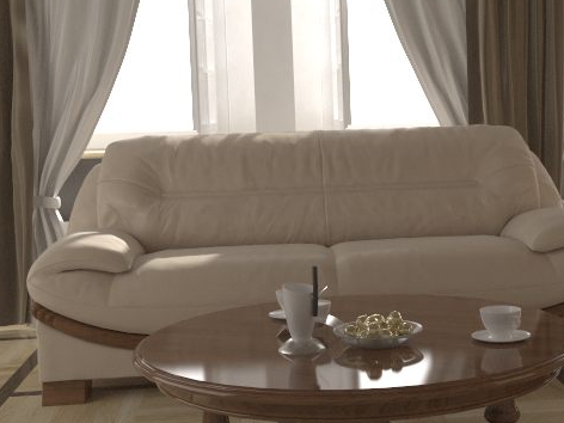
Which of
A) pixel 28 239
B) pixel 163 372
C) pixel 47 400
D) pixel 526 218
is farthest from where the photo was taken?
pixel 28 239

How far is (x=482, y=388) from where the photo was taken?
228cm

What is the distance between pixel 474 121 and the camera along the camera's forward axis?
5.00 meters

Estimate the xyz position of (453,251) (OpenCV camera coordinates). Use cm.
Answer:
(62, 14, 379)

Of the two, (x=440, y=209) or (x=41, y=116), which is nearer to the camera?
(x=440, y=209)

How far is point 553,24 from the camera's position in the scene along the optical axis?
493cm

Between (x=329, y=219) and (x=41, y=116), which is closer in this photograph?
(x=329, y=219)

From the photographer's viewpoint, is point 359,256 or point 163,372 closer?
point 163,372

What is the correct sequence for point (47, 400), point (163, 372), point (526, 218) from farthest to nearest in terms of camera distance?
point (526, 218) > point (47, 400) > point (163, 372)

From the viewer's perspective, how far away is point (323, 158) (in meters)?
4.33

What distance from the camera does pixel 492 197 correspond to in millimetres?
4227

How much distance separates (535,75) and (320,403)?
315 centimetres

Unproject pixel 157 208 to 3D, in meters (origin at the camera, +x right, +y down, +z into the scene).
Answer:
(-0.48, -0.01, 4.21)

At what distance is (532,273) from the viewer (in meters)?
3.73

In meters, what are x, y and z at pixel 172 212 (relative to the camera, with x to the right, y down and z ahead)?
(-0.42, 0.00, 4.21)

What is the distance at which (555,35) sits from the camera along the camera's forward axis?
493 centimetres

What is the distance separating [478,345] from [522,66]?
107 inches

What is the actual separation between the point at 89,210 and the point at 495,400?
2375 millimetres

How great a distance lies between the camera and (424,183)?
4.31 m

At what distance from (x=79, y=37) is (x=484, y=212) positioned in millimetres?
2089

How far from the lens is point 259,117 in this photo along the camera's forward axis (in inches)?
212

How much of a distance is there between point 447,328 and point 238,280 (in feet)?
3.54

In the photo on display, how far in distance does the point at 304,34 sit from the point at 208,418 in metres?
3.30
